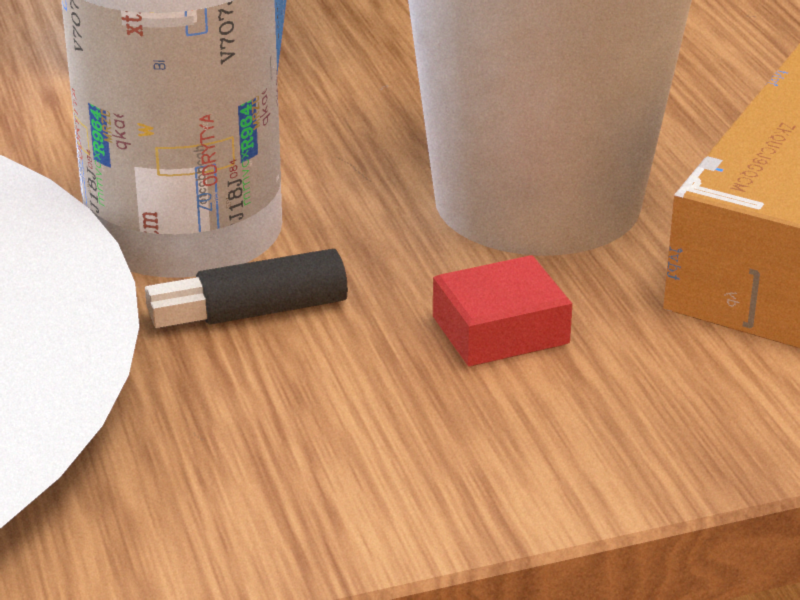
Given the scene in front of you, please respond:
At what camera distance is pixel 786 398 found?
511 mm

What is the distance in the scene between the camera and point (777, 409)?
0.507m

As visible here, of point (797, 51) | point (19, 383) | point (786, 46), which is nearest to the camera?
point (19, 383)

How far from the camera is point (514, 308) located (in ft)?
1.699

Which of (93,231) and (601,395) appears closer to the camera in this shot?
(601,395)

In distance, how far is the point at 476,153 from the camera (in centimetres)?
55.3

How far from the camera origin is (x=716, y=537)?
473mm

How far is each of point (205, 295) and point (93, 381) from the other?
5.2cm

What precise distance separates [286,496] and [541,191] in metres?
0.131

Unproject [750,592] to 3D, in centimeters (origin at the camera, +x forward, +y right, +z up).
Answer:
(48.8, 9.0, -7.5)

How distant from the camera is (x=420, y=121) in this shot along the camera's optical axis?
0.639 m

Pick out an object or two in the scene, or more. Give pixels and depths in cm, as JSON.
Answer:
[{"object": "block", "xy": [501, 310], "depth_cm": 51.7}]

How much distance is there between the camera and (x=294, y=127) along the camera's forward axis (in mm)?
635

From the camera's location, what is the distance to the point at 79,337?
0.511 m

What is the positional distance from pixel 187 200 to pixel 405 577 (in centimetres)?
14.6

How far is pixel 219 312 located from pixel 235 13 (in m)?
0.083

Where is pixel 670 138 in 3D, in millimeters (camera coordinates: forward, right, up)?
(630, 89, 53)

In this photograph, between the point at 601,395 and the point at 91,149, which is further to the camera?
the point at 91,149
